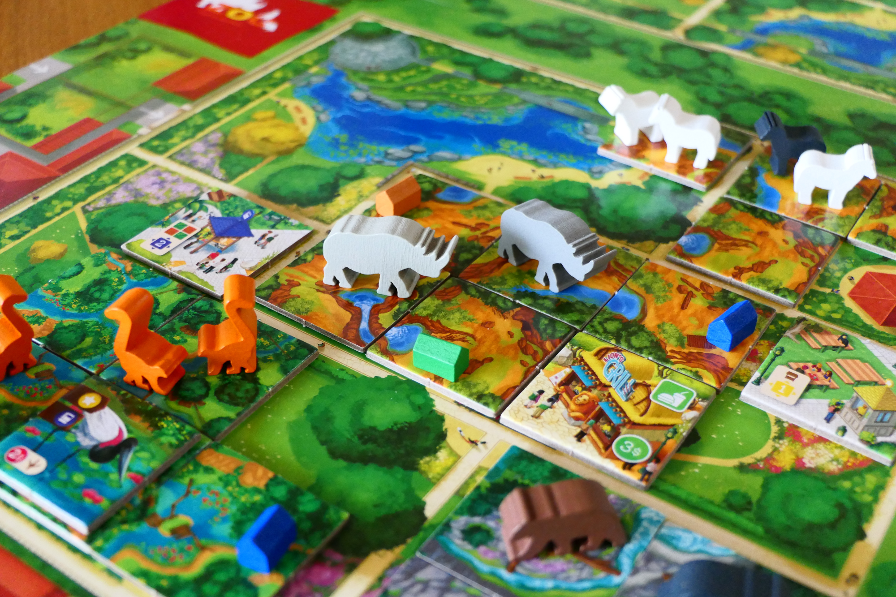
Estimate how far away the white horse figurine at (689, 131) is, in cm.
39.0
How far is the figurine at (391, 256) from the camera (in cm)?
30.3
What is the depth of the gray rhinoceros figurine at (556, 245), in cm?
30.8
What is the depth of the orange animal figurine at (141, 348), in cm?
28.3
